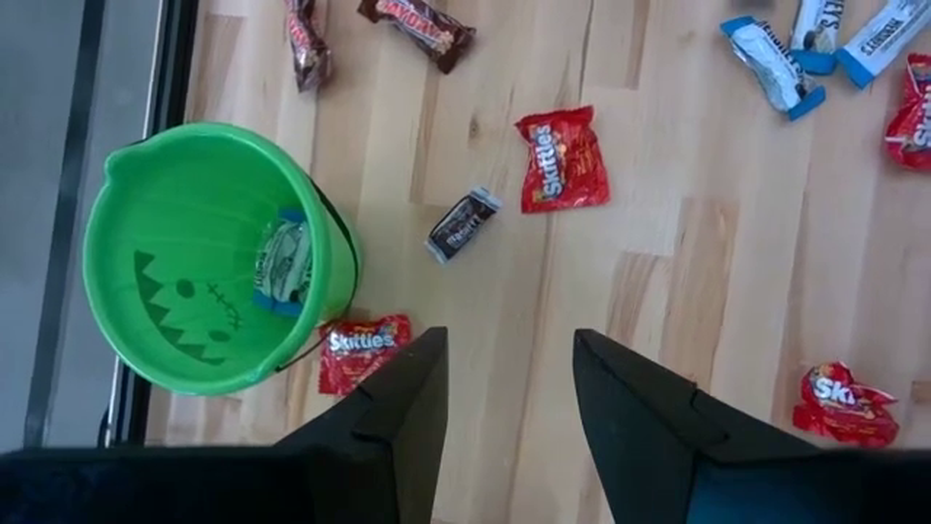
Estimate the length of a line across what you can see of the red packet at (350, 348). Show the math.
True span ≈ 8.6 cm
Opposite edges: (318, 375), (393, 314)
Span in pixels = √((393 - 318)² + (375 - 314)²) = 97 px
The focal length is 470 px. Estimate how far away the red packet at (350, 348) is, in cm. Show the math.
Depth = focal length · true span / span in pixels = 470 · 8.6 / 97 = 41.7 cm
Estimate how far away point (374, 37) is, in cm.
40.8
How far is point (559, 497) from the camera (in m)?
0.38
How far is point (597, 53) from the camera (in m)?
0.38
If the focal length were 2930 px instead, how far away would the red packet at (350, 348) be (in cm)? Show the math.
Depth = focal length · true span / span in pixels = 2930 · 8.6 / 97 = 259.8 cm
